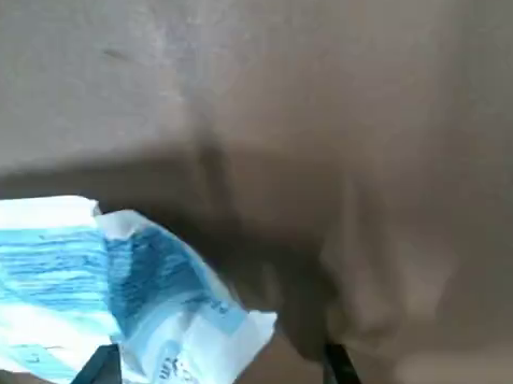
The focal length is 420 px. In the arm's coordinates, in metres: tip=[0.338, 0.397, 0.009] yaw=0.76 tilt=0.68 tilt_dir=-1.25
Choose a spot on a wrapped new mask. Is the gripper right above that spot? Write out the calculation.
Wrapped new mask: pixel (63, 282)
Where the gripper would land: (223, 354)
Error right in the picture ≈ -0.046 m
Error up in the picture ≈ 0.042 m
Picture right, in the arm's axes = (cos(yaw), sin(yaw)) = (cos(0.76), sin(0.76)) = (0.725, 0.689)
Picture up, in the arm's axes = (-sin(yaw), cos(yaw)) = (-0.689, 0.725)
Move = error right · picture right + error up · picture up = -0.046 · (0.725, 0.689) + 0.042 · (-0.689, 0.725) = (-0.062, -0.001) m
Goal = tip + move = (0.338, 0.397) + (-0.062, -0.001) = (0.276, 0.396) m
Length of the move = √((-0.062)² + (-0.001)²) = 0.062 m
Lined up (within 0.02 m)? 0.062 ≥ 0.02, so no
